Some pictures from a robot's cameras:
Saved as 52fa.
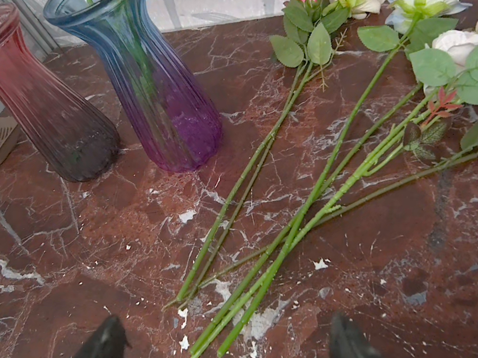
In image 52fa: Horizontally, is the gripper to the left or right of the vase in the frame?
right
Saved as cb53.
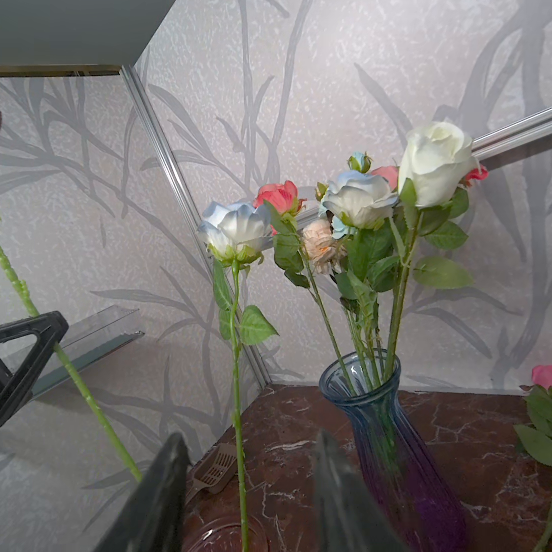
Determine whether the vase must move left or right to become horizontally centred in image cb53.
left
